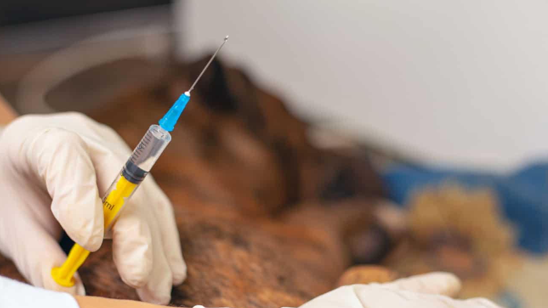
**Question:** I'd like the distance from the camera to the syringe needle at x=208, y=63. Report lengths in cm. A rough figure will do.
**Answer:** Approx. 45 cm.

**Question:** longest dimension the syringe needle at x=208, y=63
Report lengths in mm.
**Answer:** Approx. 32 mm.

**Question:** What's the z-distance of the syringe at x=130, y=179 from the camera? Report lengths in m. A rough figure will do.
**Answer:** Approx. 0.44 m.

